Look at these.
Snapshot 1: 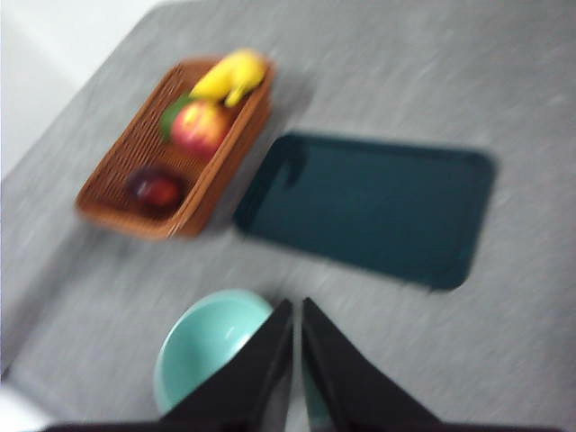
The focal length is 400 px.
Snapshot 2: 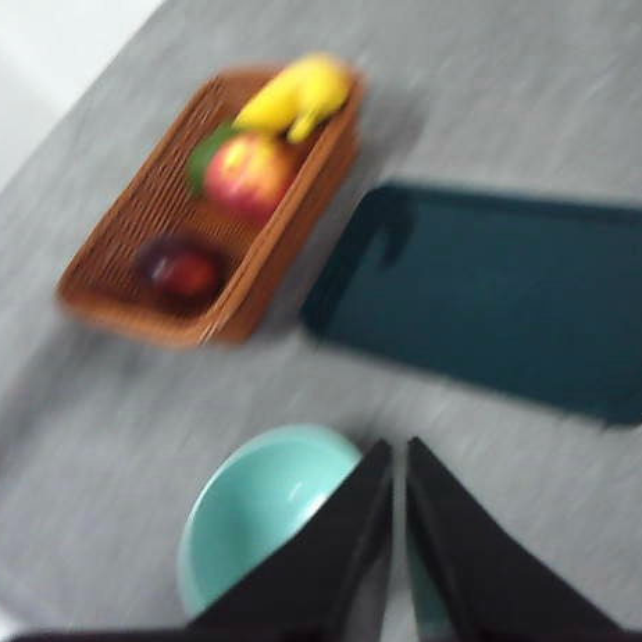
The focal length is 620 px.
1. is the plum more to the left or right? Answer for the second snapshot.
Left.
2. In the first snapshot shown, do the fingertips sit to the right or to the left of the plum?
Right.
